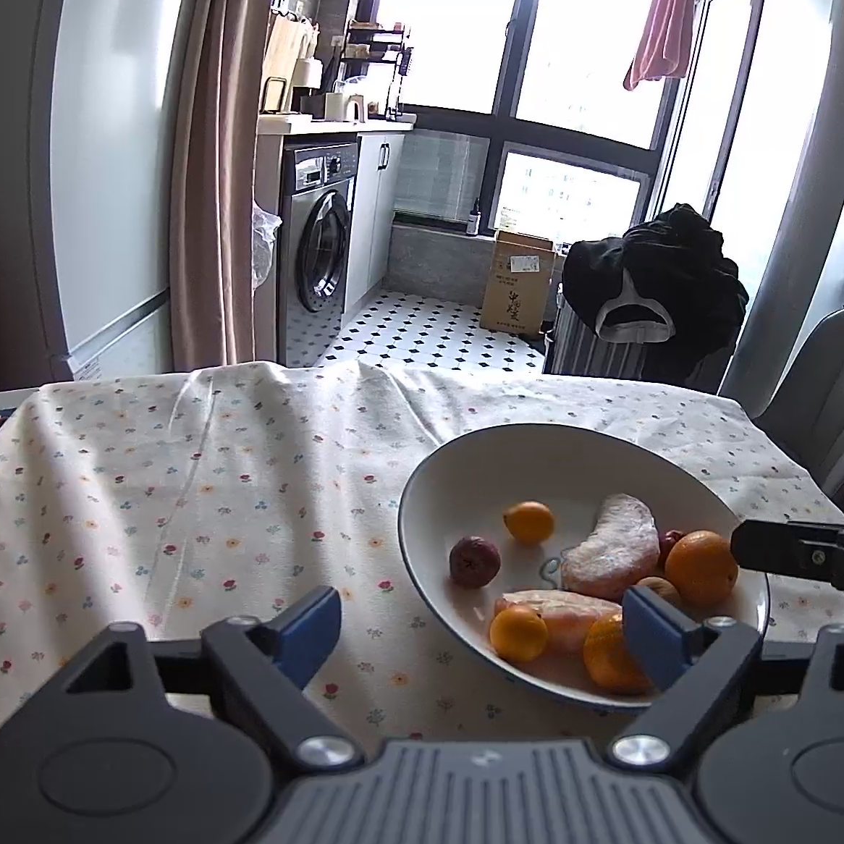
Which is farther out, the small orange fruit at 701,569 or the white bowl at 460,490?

The white bowl

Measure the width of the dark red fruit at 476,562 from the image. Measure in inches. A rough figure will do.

Approximately 1 inch

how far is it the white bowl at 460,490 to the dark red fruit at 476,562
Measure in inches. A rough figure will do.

Approximately 2 inches

